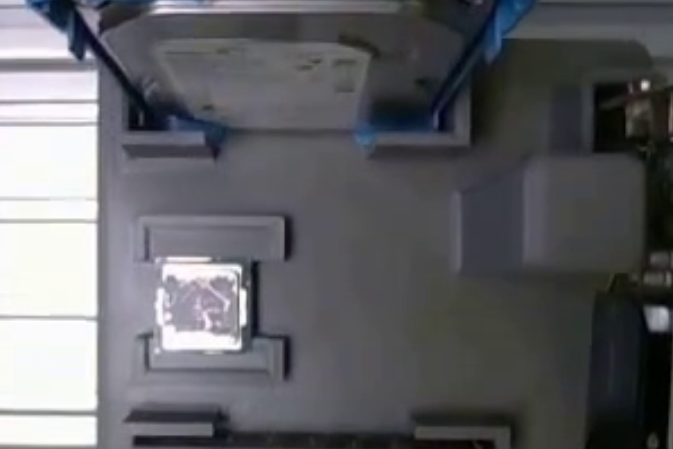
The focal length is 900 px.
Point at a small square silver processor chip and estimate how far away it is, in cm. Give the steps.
Position in the image: (199, 294)
Edges: (156, 305), (247, 305)
Size in pixels = 247 - 156 = 91 px
Real size ≈ 3.4 cm
Depth = focal length × real size / size in pixels = 900 × 3.4 / 91 = 33.6 cm
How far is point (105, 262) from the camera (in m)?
0.35
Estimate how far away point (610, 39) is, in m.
0.35
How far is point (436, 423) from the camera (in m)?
0.34
